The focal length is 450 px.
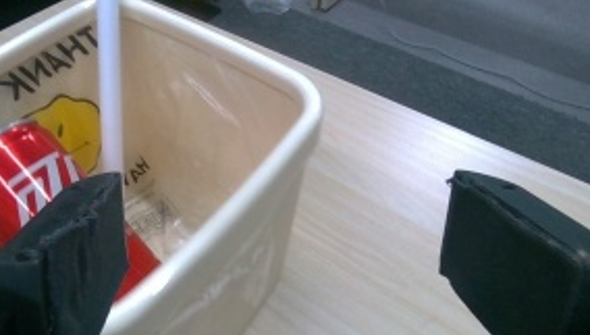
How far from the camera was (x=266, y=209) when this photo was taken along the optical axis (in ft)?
0.63

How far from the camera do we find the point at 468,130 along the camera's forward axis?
1403mm

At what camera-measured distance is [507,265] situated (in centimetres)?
8.2

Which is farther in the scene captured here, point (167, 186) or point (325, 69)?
point (325, 69)

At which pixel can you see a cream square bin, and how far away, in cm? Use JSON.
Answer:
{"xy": [260, 217], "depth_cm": 18.8}

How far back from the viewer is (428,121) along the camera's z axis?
42.9 cm

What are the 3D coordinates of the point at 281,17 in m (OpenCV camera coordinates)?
(-0.055, -0.573, 1.731)

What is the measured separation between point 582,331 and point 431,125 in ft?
1.21

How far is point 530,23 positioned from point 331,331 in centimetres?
189.3

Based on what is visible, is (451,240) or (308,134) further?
(308,134)

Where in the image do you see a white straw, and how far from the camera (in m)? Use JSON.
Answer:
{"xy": [109, 40], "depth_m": 0.236}

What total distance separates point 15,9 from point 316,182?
1.33m

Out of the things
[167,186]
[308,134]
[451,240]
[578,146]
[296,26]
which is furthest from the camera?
[296,26]

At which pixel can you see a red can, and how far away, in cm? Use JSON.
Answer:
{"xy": [25, 182], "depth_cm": 19.4}

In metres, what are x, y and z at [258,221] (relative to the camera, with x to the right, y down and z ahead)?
(-0.016, 0.023, 0.189)

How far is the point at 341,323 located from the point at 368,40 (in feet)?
4.96

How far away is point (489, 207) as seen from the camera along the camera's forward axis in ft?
0.29

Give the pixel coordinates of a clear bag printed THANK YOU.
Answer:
(1,102)

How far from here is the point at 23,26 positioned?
0.48 metres

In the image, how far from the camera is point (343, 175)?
0.38 metres

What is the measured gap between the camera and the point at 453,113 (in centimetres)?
145.0
